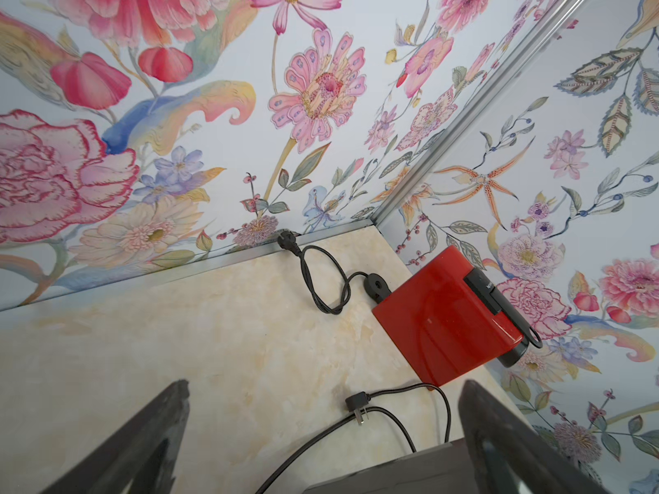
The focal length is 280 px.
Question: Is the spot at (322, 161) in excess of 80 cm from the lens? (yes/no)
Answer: no

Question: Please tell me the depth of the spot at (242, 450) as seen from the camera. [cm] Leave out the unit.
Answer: 32.5

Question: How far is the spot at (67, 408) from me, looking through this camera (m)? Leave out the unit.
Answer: 0.267

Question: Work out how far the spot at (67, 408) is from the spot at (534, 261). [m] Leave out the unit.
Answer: 0.850

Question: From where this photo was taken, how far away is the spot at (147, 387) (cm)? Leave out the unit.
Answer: 31.0

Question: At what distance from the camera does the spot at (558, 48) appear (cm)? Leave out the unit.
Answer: 57.0

